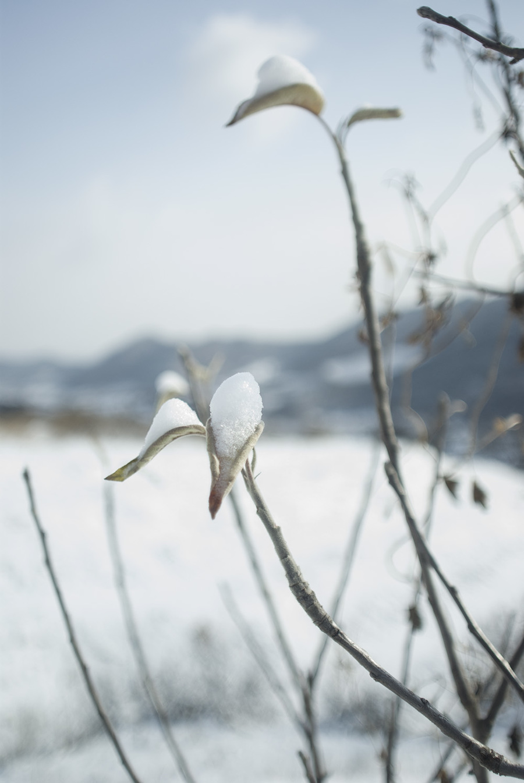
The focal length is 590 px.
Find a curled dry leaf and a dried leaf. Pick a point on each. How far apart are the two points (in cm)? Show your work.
Curled dry leaf: pixel (162, 435), depth ≈ 19.8 cm
Dried leaf: pixel (154, 451), depth ≈ 19.7 cm
Difference in the image plane ≈ 0.6 cm
Depth difference = 19.8 - 19.7 = 0.1 cm
Total distance = √(difference in the image plane² + depth difference²) = √(0.6² + 0.1²) = 0.6 cm
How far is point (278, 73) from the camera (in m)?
0.282
